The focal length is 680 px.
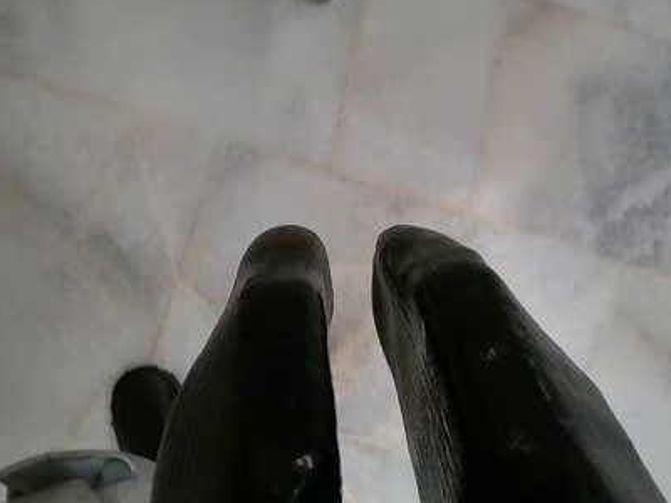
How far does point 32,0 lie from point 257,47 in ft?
0.726

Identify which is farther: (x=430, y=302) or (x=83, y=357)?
(x=83, y=357)

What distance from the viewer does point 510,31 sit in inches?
27.23

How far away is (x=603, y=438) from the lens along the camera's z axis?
64 mm

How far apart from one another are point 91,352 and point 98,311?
0.124 feet

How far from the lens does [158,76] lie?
631 millimetres

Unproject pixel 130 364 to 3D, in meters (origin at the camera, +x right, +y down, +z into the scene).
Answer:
(-0.187, 0.103, 0.612)

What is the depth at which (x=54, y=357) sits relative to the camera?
0.602 m

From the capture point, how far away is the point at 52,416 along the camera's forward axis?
1.962 ft

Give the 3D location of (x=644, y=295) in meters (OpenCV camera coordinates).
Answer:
(0.300, 0.042, 0.694)

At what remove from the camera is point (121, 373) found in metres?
0.610

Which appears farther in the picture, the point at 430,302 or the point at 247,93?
the point at 247,93

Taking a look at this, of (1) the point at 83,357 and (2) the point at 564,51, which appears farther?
(2) the point at 564,51

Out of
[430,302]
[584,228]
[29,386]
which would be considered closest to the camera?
[430,302]

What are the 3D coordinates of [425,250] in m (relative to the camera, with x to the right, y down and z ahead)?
(0.011, 0.000, 0.084)

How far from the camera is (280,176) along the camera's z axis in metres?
0.643

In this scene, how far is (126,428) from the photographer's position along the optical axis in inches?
23.23

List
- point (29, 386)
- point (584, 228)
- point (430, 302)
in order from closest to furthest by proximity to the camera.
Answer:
point (430, 302) < point (29, 386) < point (584, 228)

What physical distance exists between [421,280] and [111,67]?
24.35 inches

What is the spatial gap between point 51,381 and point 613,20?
66.0 cm

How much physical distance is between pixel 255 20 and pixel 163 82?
109mm

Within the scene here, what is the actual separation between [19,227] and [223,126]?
0.212m

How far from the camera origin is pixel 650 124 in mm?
710
